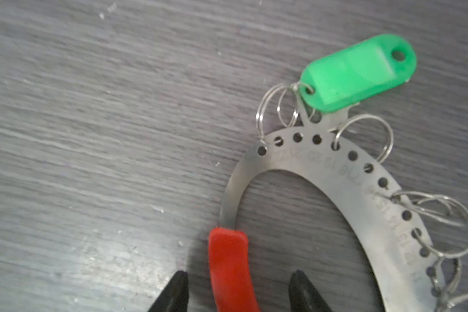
What is the length of the green key at its widest or tallest, whichever is longer? [centimetres] Round it.
Answer:
~5 cm
Compared to 4 cm, is the green key wider?
Answer:
no
